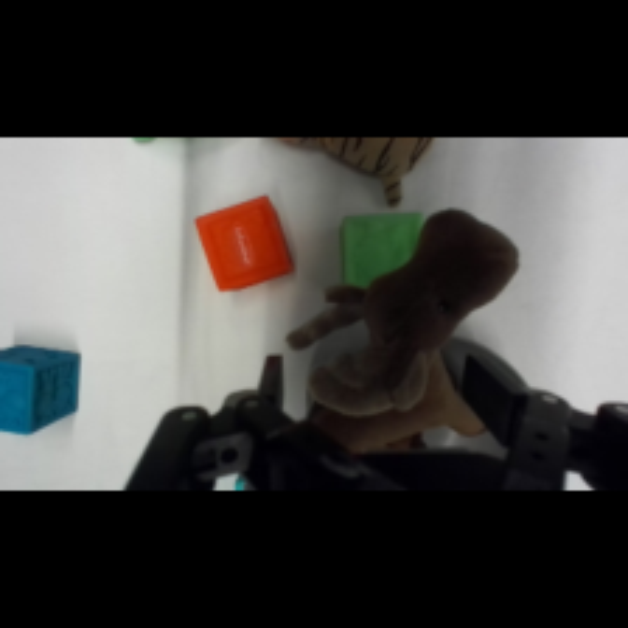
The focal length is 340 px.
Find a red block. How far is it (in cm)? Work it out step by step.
Location: (242, 242)
Endpoints: (232, 208), (257, 283)
Size in pixels = sqrt((257 - 232)**2 + (283 - 208)**2) = 79 px
Physical size ~ 5.5 cm
Distance from the camera = focal length * physical size / size in pixels = 340 * 5.5 / 79 = 23.7 cm
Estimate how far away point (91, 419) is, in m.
0.312
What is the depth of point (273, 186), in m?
0.286
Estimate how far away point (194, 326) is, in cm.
30.0
